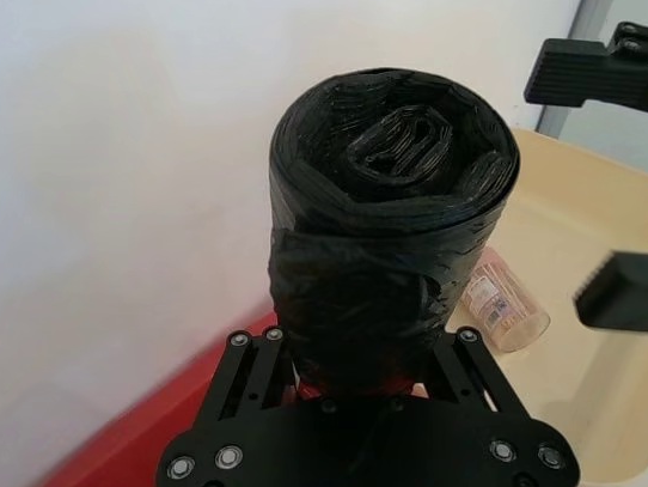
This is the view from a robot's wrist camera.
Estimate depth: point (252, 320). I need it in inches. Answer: 12.7
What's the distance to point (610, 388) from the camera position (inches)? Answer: 14.1
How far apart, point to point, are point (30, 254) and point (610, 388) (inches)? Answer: 15.6
